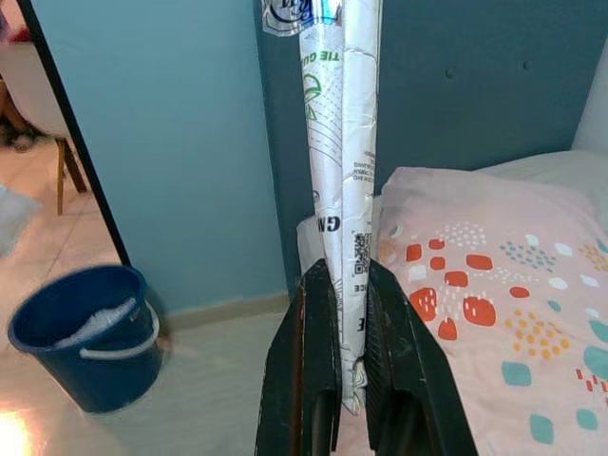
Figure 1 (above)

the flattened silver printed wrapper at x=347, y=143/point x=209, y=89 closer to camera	The flattened silver printed wrapper at x=347, y=143.
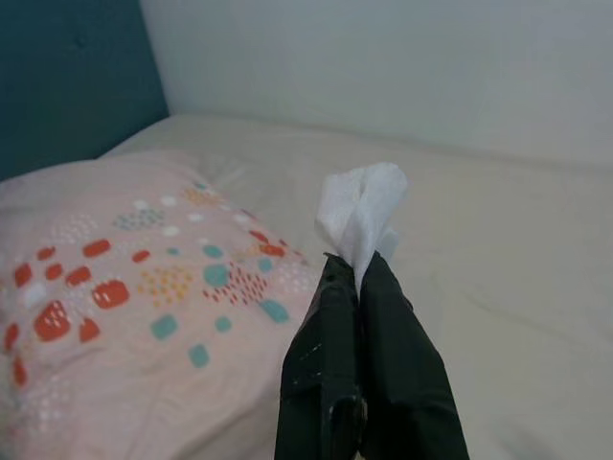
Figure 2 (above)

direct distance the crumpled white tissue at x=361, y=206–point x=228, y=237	0.39 m.
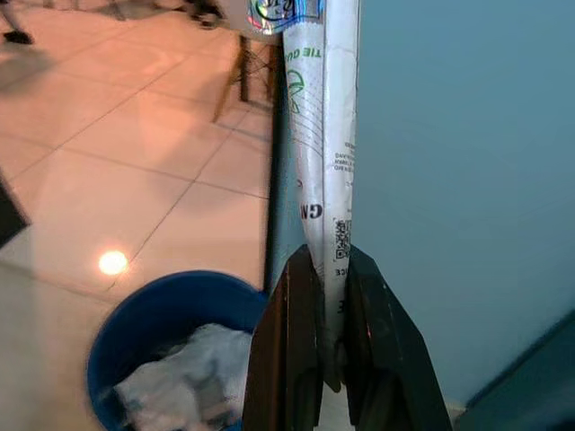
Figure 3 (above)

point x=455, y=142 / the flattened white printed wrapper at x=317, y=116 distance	0.32 m.
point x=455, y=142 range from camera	0.35 m.
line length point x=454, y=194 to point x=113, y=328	0.51 m.
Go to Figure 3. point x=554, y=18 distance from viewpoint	0.27 m.
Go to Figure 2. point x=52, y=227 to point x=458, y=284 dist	0.56 m.
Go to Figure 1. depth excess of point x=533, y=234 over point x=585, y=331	0.13 m.
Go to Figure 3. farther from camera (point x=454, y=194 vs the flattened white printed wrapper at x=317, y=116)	Point x=454, y=194.
